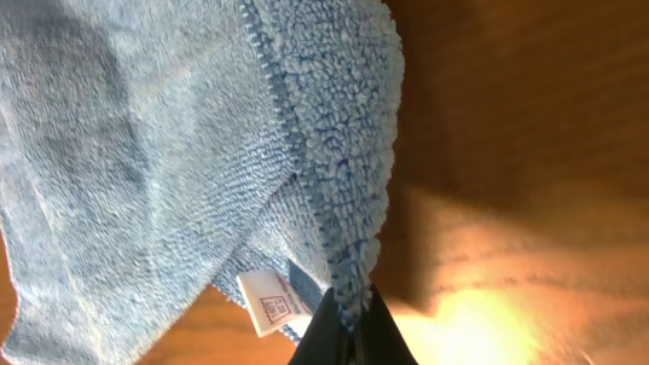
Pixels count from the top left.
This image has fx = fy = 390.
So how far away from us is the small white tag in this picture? Approx. 5.4 inches
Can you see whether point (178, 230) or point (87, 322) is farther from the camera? Point (87, 322)
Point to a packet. Not in view
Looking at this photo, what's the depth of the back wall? Back wall not found
